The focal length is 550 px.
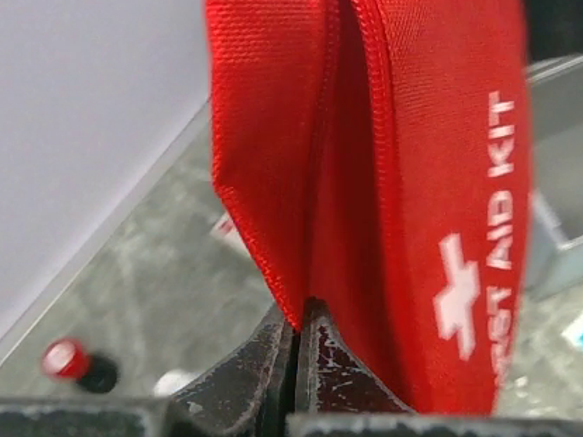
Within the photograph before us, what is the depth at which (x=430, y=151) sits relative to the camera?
0.498 ft

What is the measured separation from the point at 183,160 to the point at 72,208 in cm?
13.6

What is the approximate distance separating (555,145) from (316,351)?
558 millimetres

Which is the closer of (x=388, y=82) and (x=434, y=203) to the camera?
(x=388, y=82)

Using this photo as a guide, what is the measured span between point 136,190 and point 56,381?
228mm

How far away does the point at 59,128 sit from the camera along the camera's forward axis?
21.64 inches

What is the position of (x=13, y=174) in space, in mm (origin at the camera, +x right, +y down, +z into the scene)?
(-259, -40, 532)

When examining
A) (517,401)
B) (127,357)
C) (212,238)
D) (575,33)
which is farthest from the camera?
(212,238)

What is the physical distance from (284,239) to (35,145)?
19.07 inches

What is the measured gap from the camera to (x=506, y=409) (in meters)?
0.463

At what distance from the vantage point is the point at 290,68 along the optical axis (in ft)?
0.370

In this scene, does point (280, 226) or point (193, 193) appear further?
point (193, 193)

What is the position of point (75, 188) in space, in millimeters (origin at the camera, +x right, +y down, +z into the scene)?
(-229, -31, 601)

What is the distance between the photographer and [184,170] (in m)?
0.660

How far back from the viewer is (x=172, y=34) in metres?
0.612

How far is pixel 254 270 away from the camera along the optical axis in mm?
579

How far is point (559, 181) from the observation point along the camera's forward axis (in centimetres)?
55.3

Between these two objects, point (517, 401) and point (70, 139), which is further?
point (70, 139)

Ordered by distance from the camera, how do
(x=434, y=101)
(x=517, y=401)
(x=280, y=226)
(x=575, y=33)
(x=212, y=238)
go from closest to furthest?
(x=280, y=226) < (x=434, y=101) < (x=575, y=33) < (x=517, y=401) < (x=212, y=238)

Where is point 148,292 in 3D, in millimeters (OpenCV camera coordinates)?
(-151, 80, 591)

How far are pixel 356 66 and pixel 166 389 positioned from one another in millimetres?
363

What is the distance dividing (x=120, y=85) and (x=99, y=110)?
0.035 metres

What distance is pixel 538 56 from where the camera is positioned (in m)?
0.247
